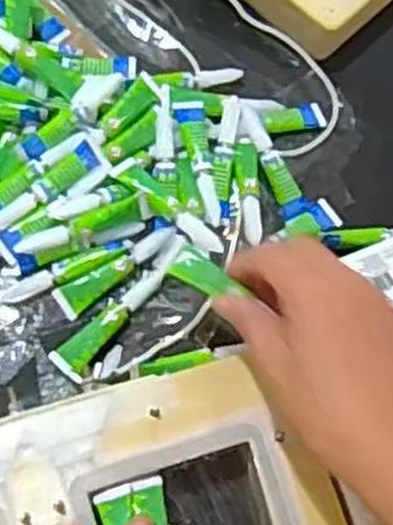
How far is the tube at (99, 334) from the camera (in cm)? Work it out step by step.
Edge pixels: (161, 272), (61, 372)
True size: about 8.2 cm
Size in pixels = sqrt((161 - 61)^2 + (372 - 272)^2) = 141 px
Focal length: about 840 px
Distance = focal length * true size / size in pixels = 840 * 8.2 / 141 = 48.9 cm
